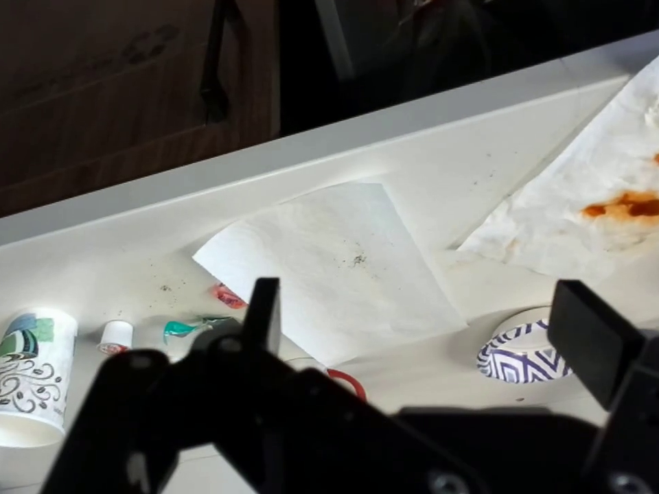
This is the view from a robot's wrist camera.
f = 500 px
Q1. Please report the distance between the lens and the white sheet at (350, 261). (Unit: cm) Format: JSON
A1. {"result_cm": 46.9}

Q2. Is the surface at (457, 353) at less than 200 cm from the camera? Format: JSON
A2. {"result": true}

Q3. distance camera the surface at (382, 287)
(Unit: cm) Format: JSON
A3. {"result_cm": 50.7}

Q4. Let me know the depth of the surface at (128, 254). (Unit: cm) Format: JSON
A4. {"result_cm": 44.1}

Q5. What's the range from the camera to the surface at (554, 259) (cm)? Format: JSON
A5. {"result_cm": 48.7}

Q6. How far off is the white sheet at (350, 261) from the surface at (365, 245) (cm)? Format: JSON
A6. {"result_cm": 2.4}

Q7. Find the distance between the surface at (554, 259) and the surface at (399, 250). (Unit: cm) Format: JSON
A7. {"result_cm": 15.7}

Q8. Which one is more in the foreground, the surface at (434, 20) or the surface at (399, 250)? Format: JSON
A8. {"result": "surface at (399, 250)"}

